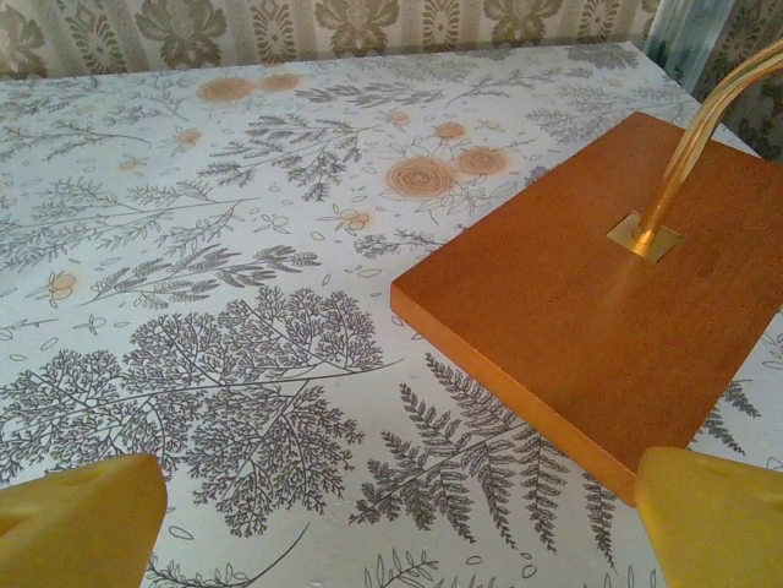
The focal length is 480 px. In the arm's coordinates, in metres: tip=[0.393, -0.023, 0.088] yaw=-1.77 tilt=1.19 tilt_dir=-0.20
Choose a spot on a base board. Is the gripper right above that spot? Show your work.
Base board: at (587, 308)
Going straight down, the gripper lands at: (403, 572)
Error right in the image ≈ 0.077 m
Error up in the image ≈ 0.089 m
Image right, in the arm's axes = (cos(yaw), sin(yaw)) = (cos(-1.77), sin(-1.77)) = (-0.198, -0.980)
Image up, in the arm's axes = (-sin(yaw), cos(yaw)) = (0.980, -0.198)
Move = error right * image right + error up * image up = 0.077 * (-0.198, -0.980) + 0.089 * (0.980, -0.198) = (0.072, -0.093) m
Target = tip + move = (0.393, -0.023) + (0.072, -0.093) = (0.465, -0.116) m
Length of the move = sqrt(0.072^2 + (-0.093)^2) = 0.118 m
Lined up (within 0.02 m)? 0.118 >= 0.02, so no
